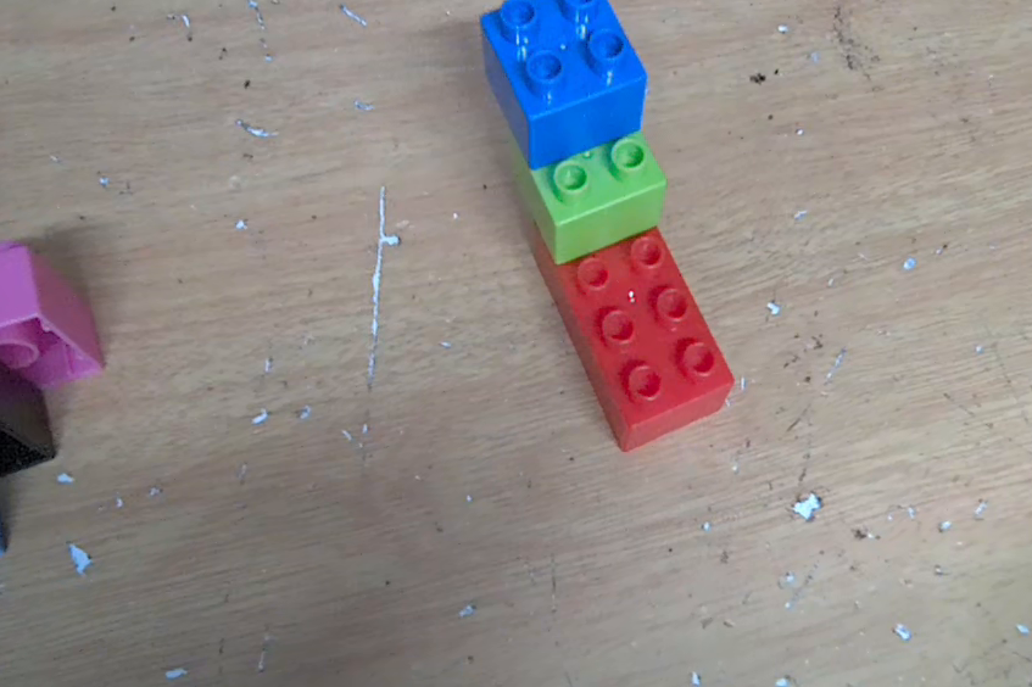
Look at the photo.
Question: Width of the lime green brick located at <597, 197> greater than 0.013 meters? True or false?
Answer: True

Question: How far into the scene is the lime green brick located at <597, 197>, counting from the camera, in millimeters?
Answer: It's roughly 206 millimeters from the lens.

